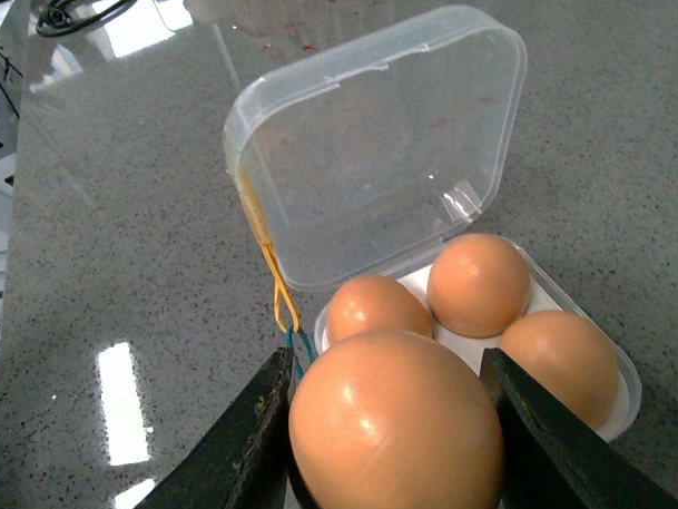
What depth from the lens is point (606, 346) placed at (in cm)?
14.1

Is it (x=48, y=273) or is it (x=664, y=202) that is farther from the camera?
(x=48, y=273)

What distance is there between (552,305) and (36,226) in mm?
376

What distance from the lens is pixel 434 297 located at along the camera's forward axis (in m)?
0.181

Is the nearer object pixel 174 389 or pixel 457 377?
pixel 457 377

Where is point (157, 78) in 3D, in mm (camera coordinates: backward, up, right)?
(-499, 197, -203)

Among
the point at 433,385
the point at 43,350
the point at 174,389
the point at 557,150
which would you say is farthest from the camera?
the point at 557,150

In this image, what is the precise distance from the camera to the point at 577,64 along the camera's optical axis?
1.160 feet

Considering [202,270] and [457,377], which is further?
[202,270]

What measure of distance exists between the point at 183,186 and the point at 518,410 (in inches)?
12.61

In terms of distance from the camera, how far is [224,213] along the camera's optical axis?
31.4 centimetres

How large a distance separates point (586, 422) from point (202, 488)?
12.7 centimetres

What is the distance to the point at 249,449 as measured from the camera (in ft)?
0.219

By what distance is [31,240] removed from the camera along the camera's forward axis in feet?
1.123

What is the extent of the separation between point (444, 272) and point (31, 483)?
0.718ft

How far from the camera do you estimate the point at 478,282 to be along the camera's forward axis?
0.545 feet

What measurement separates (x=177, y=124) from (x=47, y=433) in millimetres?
288

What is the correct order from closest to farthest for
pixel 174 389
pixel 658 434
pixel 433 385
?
pixel 433 385 → pixel 658 434 → pixel 174 389

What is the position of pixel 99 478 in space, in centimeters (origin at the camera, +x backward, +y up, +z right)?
(-20.5, -10.5, -11.2)

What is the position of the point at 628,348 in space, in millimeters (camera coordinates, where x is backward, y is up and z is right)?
(-193, -41, 128)

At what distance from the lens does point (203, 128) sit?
40.2 cm

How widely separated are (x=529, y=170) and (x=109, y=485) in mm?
289

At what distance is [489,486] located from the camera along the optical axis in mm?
71
